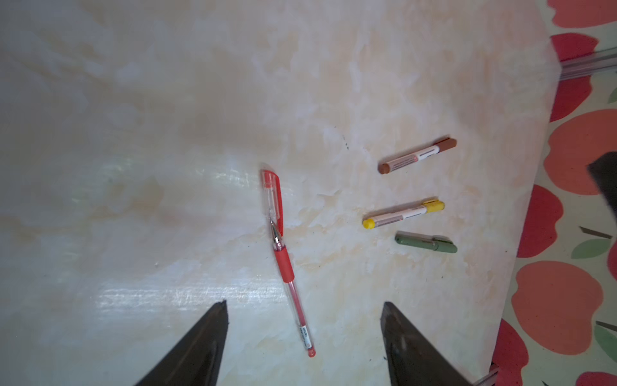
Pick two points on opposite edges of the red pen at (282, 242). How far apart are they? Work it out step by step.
Real size ~ 15.9 cm
Edge pixels: (267, 170), (303, 342)
Size in pixels = sqrt((303 - 267)**2 + (342 - 170)**2) = 176 px
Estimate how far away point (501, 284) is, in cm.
48.9
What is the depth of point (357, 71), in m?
0.203
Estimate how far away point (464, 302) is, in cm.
39.3
